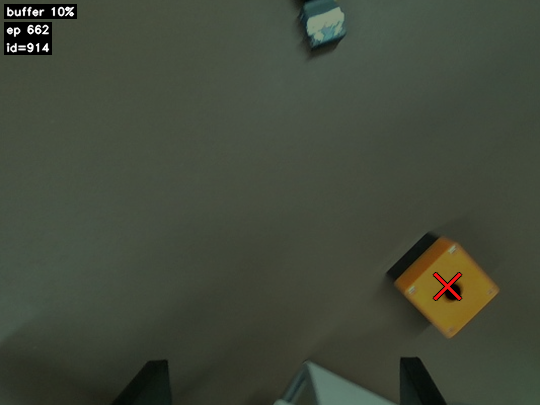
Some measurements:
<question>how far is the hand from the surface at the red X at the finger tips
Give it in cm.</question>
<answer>It measures 29.3 cm.</answer>
